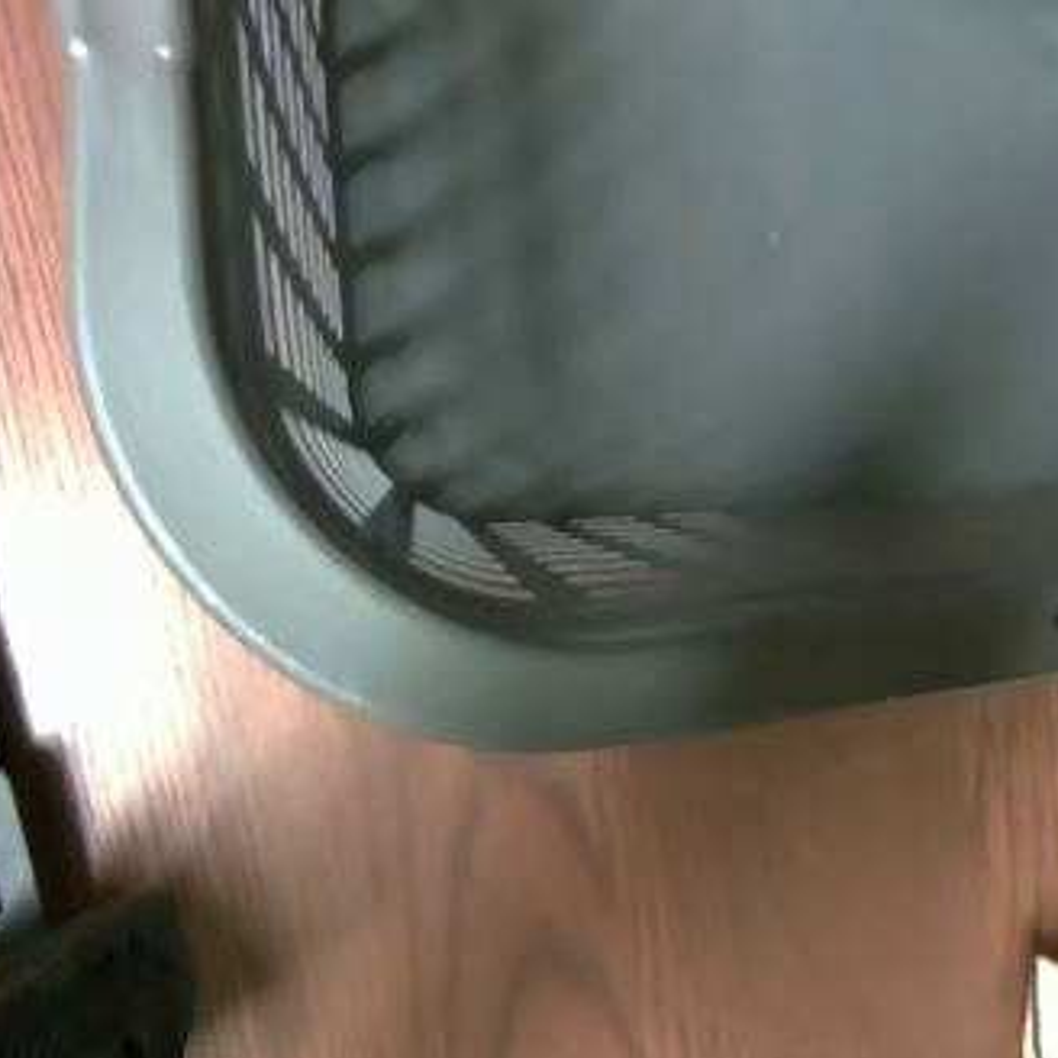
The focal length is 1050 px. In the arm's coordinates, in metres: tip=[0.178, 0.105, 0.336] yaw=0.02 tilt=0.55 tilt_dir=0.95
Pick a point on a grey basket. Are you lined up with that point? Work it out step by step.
Grey basket: pixel (604, 482)
Where the gripper would land: (509, 775)
Gap right in the image: about 0.080 m
Gap up in the image: about 0.066 m
Image right, in the arm's axes = (cos(yaw), sin(yaw)) = (cos(0.02), sin(0.02)) = (1.000, 0.020)
Image up, in the arm's axes = (-sin(yaw), cos(yaw)) = (-0.020, 1.000)
Move = gap right * image right + gap up * image up = 0.080 * (1.000, 0.020) + 0.066 * (-0.020, 1.000) = (0.079, 0.068) m
Goal = tip + move = (0.178, 0.105) + (0.079, 0.068) = (0.257, 0.173) m
Length of the move = sqrt(0.079^2 + 0.068^2) = 0.104 m
Lined up (within 0.02 m)? 0.104 >= 0.02, so no
